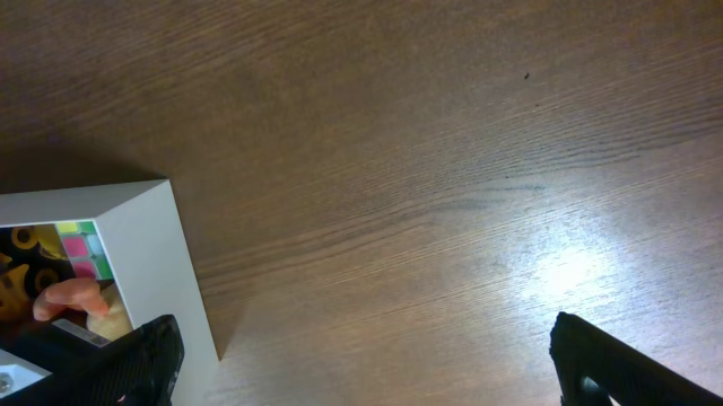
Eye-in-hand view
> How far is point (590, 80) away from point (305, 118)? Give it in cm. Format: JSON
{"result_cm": 21.9}
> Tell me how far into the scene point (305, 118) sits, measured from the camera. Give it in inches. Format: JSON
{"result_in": 11.3}
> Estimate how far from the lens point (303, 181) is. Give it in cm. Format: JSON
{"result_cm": 30.3}
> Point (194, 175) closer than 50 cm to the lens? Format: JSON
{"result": true}
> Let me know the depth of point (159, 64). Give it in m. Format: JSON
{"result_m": 0.277}
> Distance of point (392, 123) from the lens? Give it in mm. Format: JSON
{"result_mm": 288}
